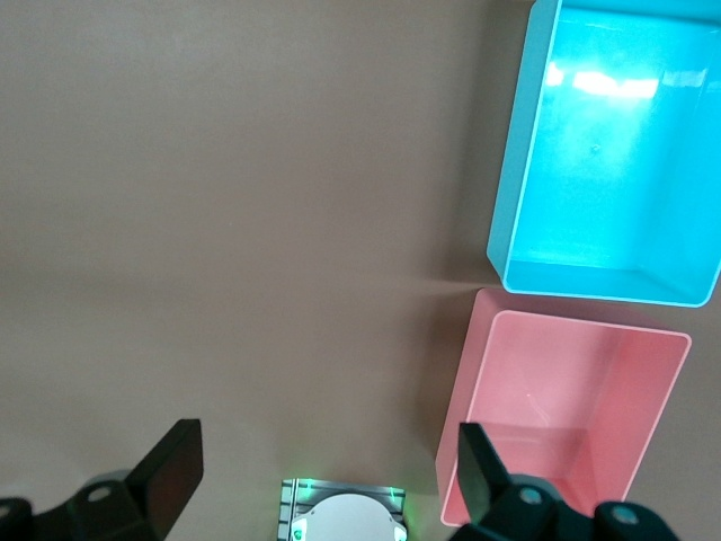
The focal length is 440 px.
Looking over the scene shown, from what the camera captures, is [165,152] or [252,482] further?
[252,482]

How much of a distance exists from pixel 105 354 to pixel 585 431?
67.9 centimetres

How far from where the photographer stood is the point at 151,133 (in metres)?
0.489

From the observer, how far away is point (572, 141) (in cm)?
51.1

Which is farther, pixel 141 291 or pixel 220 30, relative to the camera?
pixel 141 291

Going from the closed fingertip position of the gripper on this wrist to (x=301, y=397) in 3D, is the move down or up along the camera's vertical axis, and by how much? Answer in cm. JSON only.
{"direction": "down", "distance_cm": 11.3}

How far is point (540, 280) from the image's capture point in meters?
0.490

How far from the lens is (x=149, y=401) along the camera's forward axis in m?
0.597

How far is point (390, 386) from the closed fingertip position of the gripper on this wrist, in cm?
45.0

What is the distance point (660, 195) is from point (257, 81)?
49.9cm

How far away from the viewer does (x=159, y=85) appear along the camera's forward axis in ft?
1.553

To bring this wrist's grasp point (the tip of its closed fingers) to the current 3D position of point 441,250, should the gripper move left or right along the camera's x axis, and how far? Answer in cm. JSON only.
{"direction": "right", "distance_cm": 10.7}

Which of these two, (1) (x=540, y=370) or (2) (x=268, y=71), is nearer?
(2) (x=268, y=71)

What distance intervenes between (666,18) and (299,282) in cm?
50.8

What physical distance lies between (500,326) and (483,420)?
0.149 meters

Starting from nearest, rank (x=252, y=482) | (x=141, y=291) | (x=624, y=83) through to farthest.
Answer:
(x=624, y=83)
(x=141, y=291)
(x=252, y=482)

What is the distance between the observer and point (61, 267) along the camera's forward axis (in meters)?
0.534

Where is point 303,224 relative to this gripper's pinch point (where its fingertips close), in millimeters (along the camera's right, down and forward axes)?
(-61, -117, 363)

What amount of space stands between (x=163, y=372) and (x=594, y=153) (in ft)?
2.012

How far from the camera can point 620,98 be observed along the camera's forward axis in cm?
49.7

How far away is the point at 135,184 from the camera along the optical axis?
505mm

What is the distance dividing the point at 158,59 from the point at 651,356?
0.671 meters

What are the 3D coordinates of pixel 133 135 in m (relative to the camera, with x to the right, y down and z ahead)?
(-0.260, -0.154, 0.489)

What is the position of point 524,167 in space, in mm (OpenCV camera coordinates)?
(162, -105, 437)

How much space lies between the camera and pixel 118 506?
0.331ft

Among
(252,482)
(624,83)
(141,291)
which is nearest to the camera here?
(624,83)

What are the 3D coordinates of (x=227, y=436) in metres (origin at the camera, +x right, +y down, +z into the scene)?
(-0.194, 0.234, 0.618)
